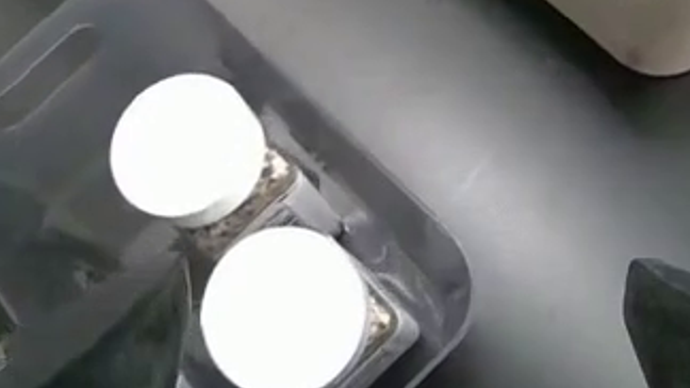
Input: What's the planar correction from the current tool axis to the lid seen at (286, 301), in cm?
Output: left 2.6 centimetres, down 4.3 centimetres
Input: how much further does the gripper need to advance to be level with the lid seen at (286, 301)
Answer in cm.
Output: 6.2 centimetres
